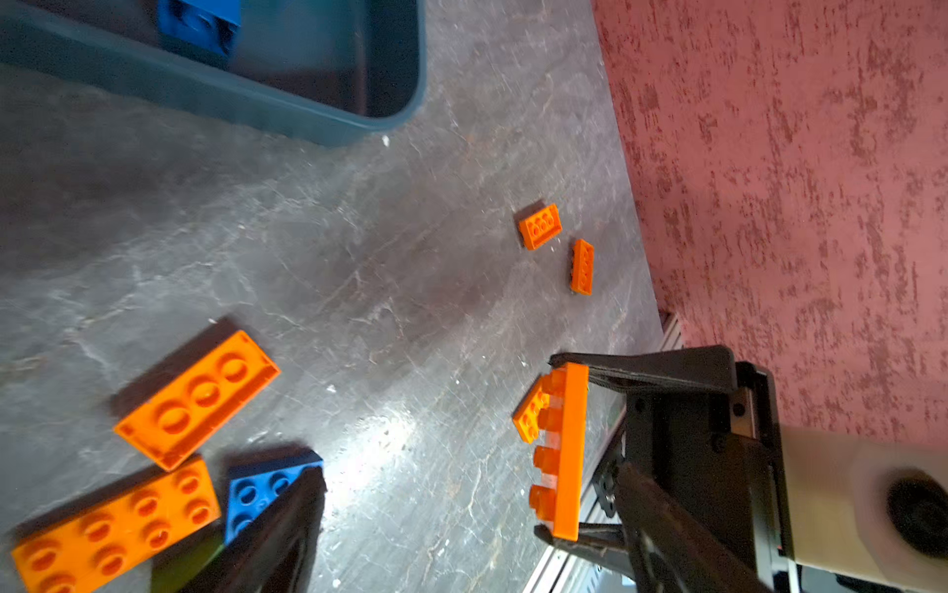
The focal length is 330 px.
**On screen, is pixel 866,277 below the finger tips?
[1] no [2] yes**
[1] no

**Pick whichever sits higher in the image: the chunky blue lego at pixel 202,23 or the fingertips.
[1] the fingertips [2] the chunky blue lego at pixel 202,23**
[2] the chunky blue lego at pixel 202,23

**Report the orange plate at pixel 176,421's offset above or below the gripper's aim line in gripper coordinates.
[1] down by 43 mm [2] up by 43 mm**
[1] down by 43 mm

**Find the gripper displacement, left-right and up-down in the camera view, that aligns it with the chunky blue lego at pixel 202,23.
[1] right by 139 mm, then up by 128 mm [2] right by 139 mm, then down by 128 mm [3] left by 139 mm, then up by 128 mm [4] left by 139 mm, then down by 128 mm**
[3] left by 139 mm, then up by 128 mm

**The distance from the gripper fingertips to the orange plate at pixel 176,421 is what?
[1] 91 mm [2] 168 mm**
[2] 168 mm

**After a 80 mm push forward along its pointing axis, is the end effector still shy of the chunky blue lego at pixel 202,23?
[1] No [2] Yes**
[2] Yes

